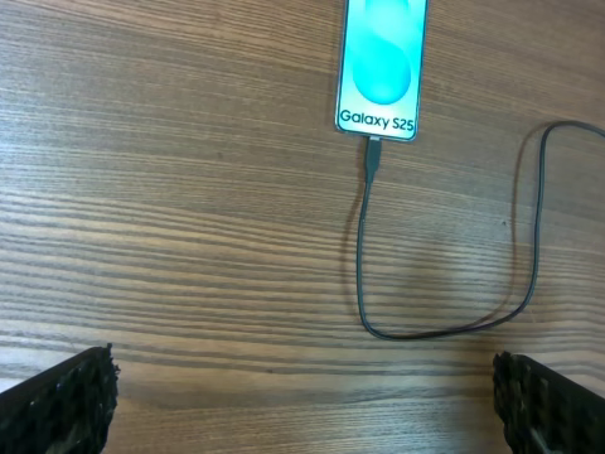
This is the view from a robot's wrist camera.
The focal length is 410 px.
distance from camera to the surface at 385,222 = 34.3 cm
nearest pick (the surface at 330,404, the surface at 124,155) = the surface at 124,155
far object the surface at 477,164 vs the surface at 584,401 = the surface at 477,164
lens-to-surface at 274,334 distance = 32.4 cm
